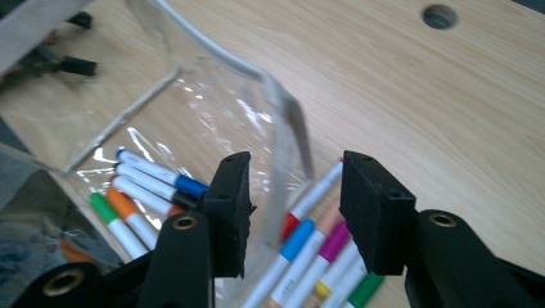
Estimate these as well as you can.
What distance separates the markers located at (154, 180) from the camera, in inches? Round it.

Approximately 13 in.

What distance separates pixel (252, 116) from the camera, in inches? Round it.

Approximately 14 in.

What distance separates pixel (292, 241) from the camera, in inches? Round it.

Approximately 11 in.

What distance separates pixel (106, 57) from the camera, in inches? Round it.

Approximately 16 in.

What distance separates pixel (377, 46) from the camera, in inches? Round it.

Approximately 15 in.

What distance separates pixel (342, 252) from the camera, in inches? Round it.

Approximately 11 in.

